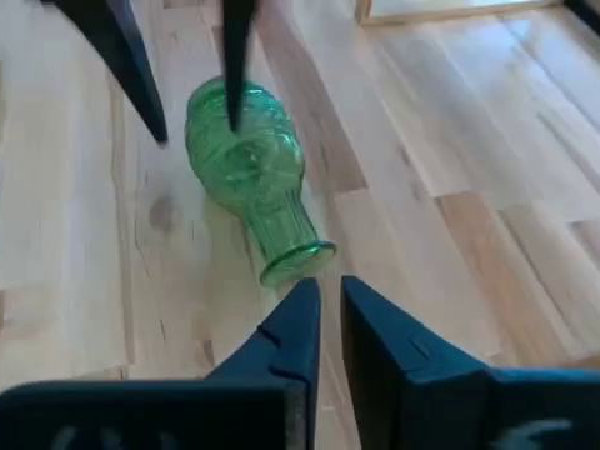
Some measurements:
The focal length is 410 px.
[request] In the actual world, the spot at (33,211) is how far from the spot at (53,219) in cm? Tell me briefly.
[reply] About 1.7 centimetres apart.
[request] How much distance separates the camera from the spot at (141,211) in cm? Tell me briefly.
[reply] Roughly 28.5 centimetres.
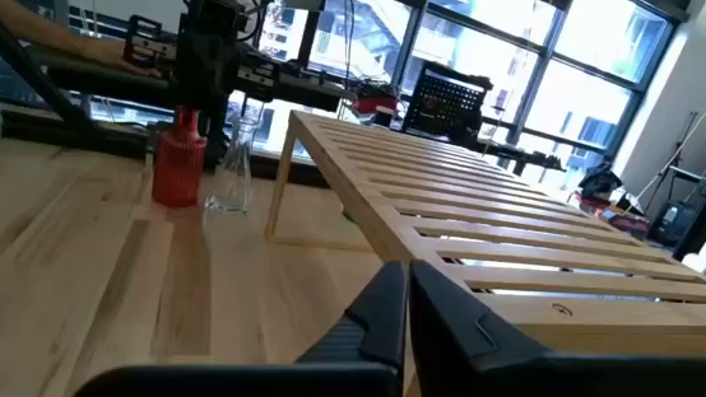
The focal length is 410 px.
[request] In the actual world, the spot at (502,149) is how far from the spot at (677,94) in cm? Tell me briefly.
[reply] About 321.0 centimetres apart.
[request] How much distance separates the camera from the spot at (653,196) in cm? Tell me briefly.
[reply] Roughly 483.6 centimetres.
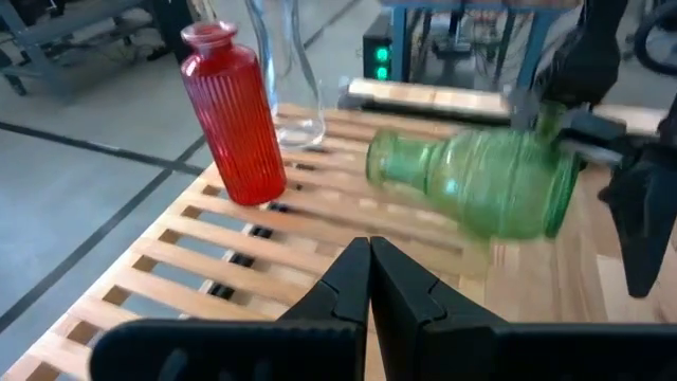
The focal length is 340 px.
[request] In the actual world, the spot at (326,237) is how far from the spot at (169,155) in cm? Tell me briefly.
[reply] About 216.1 centimetres apart.
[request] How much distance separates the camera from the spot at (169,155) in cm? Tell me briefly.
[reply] Roughly 212.0 centimetres.
